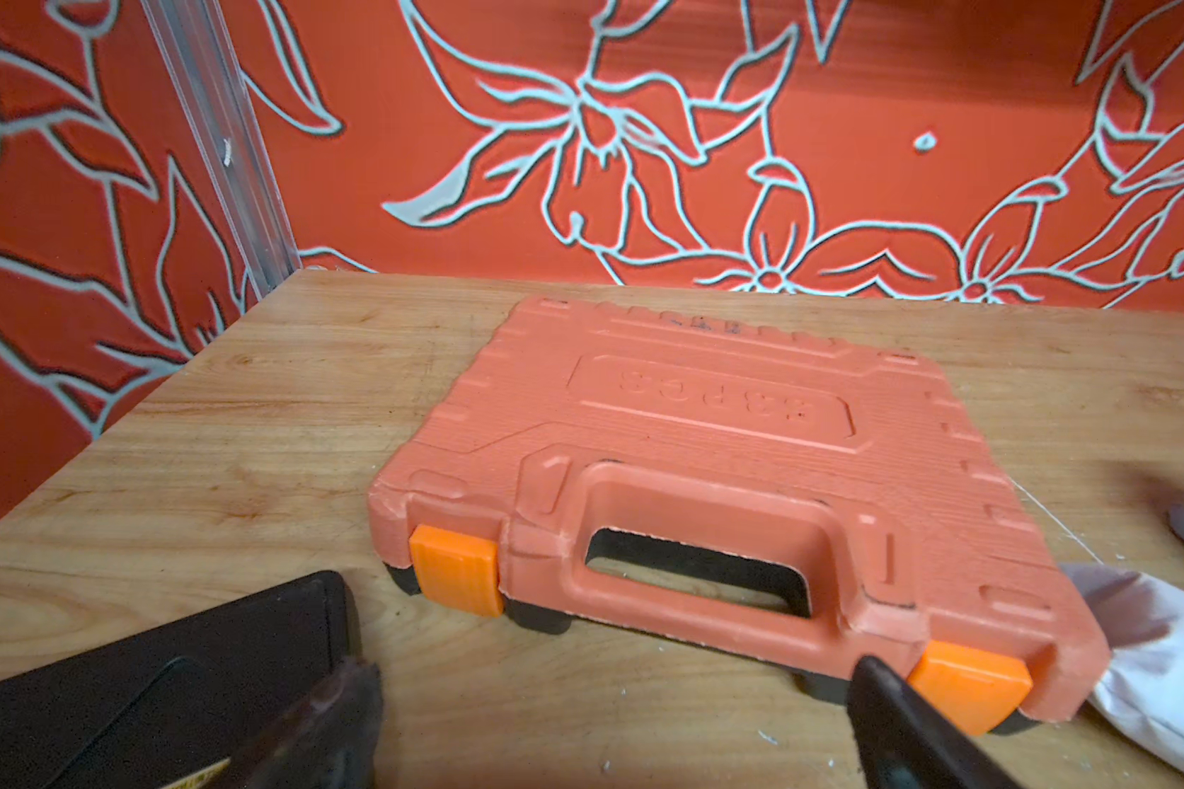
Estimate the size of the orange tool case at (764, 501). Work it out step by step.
True span ≈ 25.8 cm
Opposite edges: (425, 420), (1064, 574)
Span in pixels = sqrt((1064 - 425)^2 + (574 - 420)^2) = 657 px
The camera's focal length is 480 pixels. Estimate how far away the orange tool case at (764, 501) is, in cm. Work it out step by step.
Distance = focal length * true span / span in pixels = 480 * 25.8 / 657 = 18.8 cm
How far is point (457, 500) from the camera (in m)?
0.180
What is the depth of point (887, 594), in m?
0.161
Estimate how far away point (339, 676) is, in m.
0.086
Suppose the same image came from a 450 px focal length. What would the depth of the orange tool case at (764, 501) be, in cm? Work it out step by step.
Distance = focal length * true span / span in pixels = 450 * 25.8 / 657 = 17.7 cm
